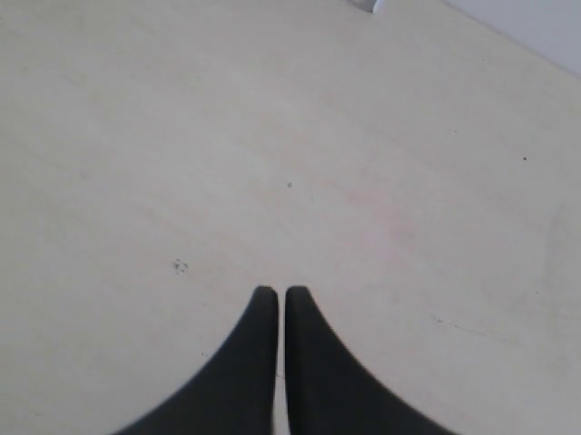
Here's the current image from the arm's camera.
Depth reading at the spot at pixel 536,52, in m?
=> 0.569
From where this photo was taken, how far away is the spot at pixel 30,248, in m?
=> 0.354
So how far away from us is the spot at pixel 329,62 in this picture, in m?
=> 0.499
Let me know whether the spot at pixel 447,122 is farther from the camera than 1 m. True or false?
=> false
